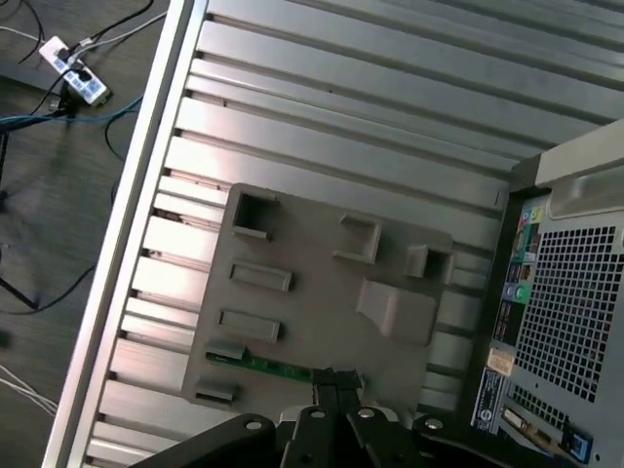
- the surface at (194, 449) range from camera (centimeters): 10
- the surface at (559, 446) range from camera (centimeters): 24
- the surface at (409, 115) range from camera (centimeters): 38
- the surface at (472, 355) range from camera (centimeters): 35
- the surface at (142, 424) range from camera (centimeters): 36
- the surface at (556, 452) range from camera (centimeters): 25
